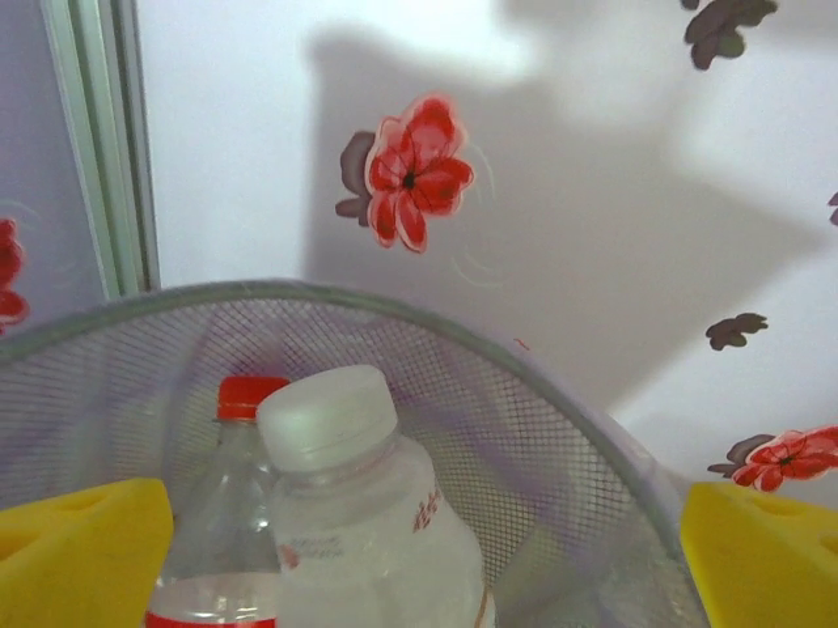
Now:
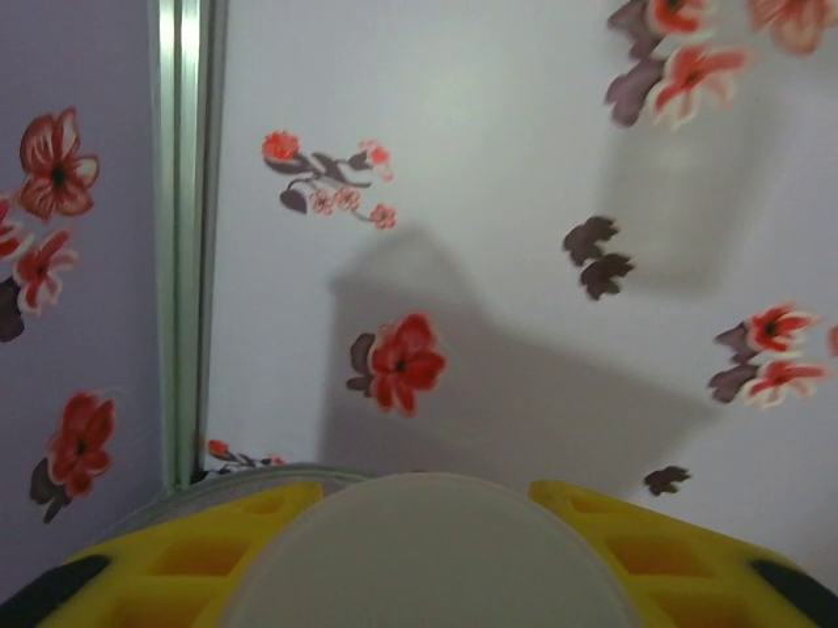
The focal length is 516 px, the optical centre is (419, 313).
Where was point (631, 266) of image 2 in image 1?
[772, 6]
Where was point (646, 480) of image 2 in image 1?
[708, 331]
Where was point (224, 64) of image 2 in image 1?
out of view
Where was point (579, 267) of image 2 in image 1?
[691, 10]
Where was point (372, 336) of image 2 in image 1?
[371, 136]
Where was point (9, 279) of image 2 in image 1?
out of view
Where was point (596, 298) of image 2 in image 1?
[703, 67]
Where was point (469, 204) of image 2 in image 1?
out of view
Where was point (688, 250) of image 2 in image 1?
out of view
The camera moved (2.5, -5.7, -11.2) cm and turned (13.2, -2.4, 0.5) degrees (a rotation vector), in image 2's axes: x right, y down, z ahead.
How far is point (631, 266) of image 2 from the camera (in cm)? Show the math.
In image 1: (772, 6)
Lens distortion: small
With the camera's turn undone = (772, 6) rotated by (-13.2, 2.4, -0.5) degrees = (764, 141)
Disparity in x = 764 − 631 = 133 px
Pixels from centre = 764 − 419 = 345 px
Depth = (focal length × move right − pixels from centre × move ahead) / disparity = (516 × 2.5 − 345 × (-11.2)) / 133 = (1290 − (-3864)) / 133 = 5154 / 133 = 38.8 cm
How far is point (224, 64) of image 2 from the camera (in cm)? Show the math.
In image 1: out of view, so can't triangulate
Estimated depth ≈ 36.9 cm
